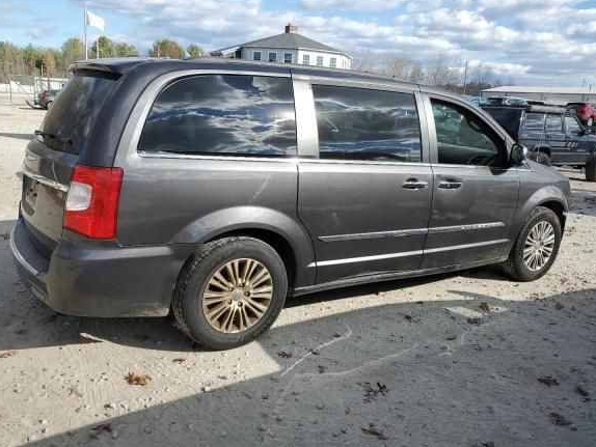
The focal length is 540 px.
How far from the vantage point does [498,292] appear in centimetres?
533

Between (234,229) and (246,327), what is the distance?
0.73 meters

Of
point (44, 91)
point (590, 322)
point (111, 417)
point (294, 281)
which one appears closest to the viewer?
point (111, 417)

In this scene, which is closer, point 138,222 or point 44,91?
point 138,222

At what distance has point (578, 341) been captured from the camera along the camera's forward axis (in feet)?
14.3

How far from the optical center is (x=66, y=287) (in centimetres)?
323

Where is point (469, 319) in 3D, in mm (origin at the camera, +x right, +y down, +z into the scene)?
(1461, 821, 4623)

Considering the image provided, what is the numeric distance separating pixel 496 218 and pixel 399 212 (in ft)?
4.25

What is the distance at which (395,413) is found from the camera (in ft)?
10.4

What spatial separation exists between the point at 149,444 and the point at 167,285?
3.32ft

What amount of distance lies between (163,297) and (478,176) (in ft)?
9.75

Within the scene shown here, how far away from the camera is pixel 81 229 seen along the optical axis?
320 centimetres

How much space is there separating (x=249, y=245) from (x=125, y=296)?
858 millimetres

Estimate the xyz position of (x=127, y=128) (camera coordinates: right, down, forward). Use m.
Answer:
(-1.02, -0.57, 3.25)

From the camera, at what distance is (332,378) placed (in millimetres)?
3530

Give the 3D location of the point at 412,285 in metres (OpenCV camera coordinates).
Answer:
(1.13, 0.61, 5.33)

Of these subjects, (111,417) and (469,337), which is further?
(469,337)

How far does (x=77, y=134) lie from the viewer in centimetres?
341

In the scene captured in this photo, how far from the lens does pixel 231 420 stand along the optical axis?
119 inches

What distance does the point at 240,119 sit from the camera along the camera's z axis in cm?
365

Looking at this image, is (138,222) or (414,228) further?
(414,228)

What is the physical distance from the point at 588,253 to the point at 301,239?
4901 mm

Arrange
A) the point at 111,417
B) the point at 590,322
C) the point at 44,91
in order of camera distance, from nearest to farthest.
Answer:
the point at 111,417, the point at 590,322, the point at 44,91
